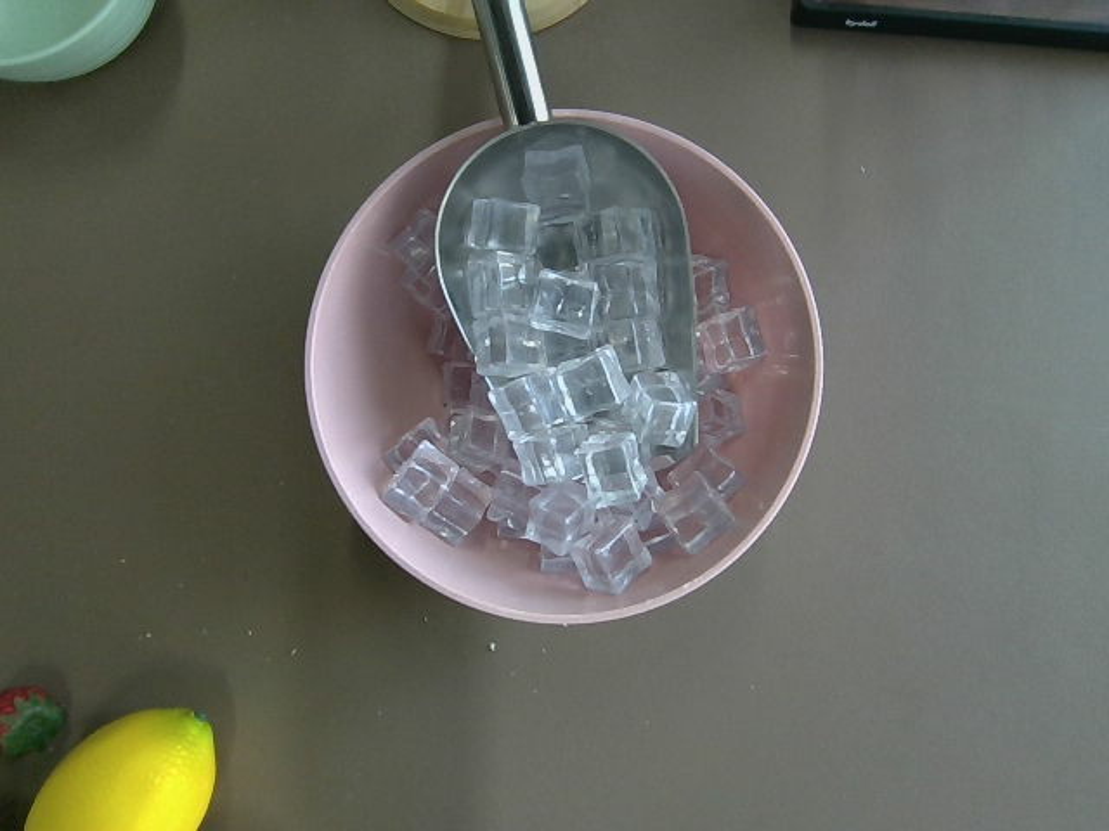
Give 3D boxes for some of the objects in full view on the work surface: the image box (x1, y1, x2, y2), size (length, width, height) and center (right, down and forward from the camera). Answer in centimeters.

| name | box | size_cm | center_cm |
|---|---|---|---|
| pink bowl | [305, 111, 823, 623] | [19.7, 19.4, 9.5] | [0.5, -1.6, 35.7] |

